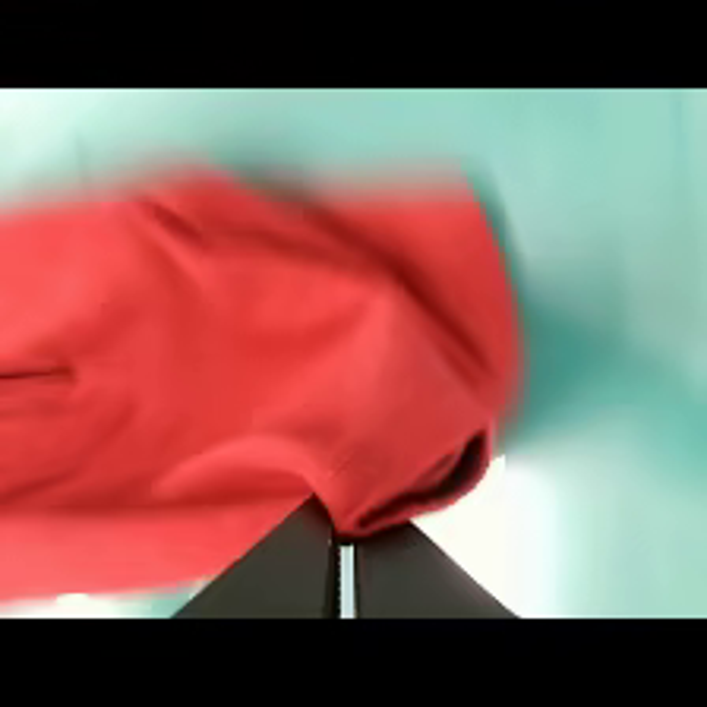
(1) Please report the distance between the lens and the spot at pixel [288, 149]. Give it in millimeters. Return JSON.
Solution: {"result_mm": 269}
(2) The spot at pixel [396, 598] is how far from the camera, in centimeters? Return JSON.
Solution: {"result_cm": 11.5}
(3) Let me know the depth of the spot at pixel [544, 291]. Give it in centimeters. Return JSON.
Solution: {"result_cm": 24.9}
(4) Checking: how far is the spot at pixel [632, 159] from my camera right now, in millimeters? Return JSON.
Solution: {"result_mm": 253}
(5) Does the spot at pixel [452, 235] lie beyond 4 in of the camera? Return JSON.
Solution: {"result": true}
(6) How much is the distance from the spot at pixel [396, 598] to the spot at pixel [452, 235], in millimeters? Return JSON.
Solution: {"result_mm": 165}
